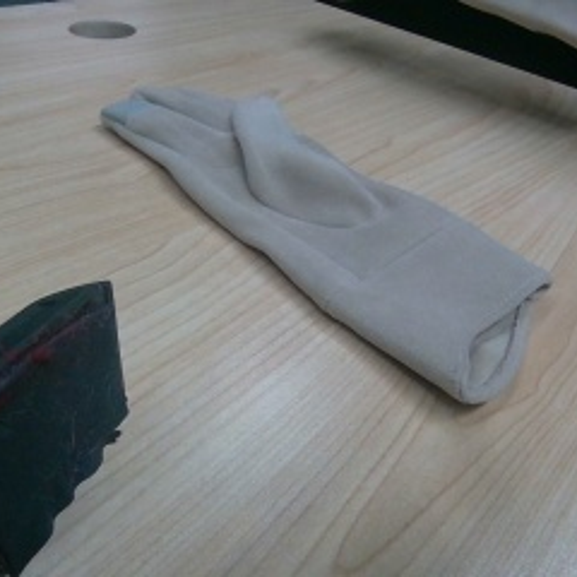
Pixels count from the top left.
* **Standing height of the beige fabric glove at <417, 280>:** 1.9 cm
